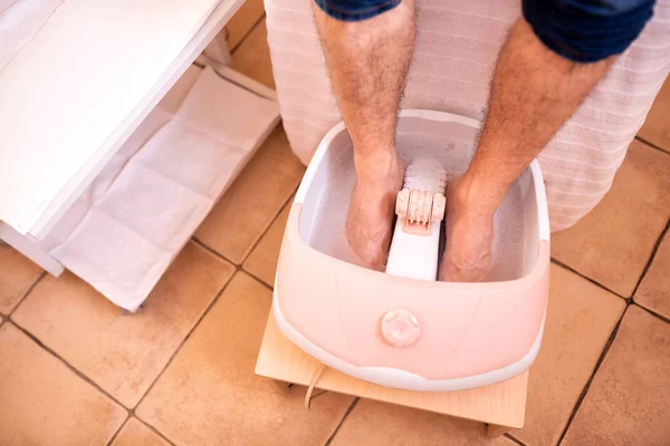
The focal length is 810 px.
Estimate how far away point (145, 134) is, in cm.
150.2
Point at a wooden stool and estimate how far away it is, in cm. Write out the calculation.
Pixel: (455, 403)
Opposite edges: (258, 358), (524, 414)
Size in pixels = √((524 - 258)² + (414 - 358)²) = 272 px
Physical size ≈ 38.2 cm
Distance = focal length · physical size / size in pixels = 810 · 38.2 / 272 = 113.8 cm
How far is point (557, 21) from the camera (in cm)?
86.7
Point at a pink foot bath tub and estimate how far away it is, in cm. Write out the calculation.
Pixel: (413, 300)
Opposite edges: (284, 235), (545, 311)
Size in pixels = √((545 - 284)² + (311 - 235)²) = 272 px
Physical size ≈ 35.3 cm
Distance = focal length · physical size / size in pixels = 810 · 35.3 / 272 = 105.1 cm
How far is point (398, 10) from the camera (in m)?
0.97
